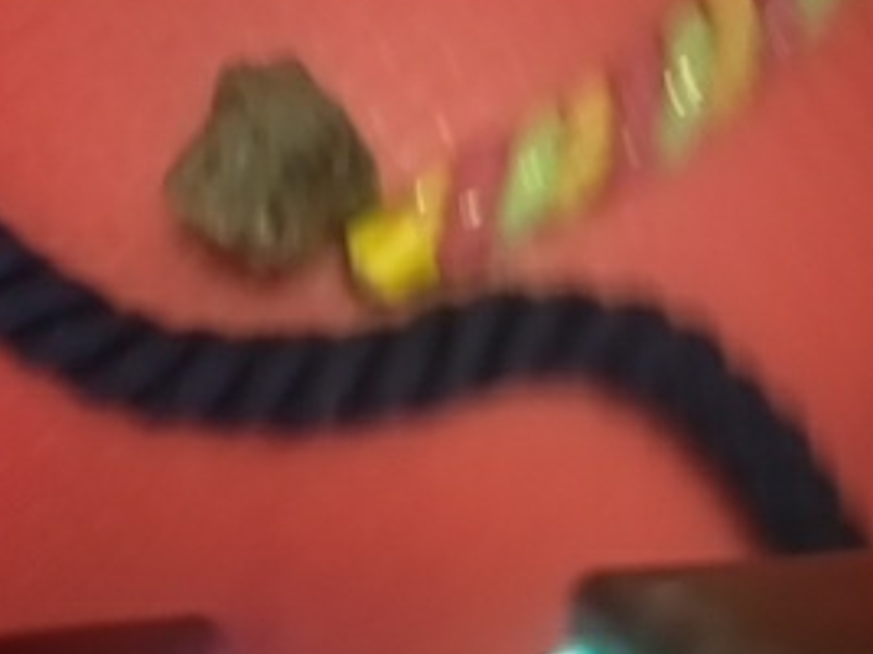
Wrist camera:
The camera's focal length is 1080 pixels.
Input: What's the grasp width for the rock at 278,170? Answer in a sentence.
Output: For the rock at 278,170, the width is 30 millimeters.
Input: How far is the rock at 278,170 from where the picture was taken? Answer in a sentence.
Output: In this image, the depth of the rock at 278,170 is roughly 168 millimeters.
